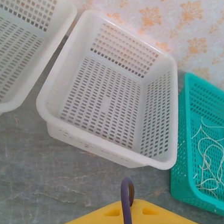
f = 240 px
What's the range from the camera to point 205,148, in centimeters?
63.6 cm
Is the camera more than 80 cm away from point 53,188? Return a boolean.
false
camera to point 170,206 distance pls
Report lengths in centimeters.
48.8 cm
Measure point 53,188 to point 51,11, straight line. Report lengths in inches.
15.5 in
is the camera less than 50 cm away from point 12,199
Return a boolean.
true
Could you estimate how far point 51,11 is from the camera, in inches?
22.0 in
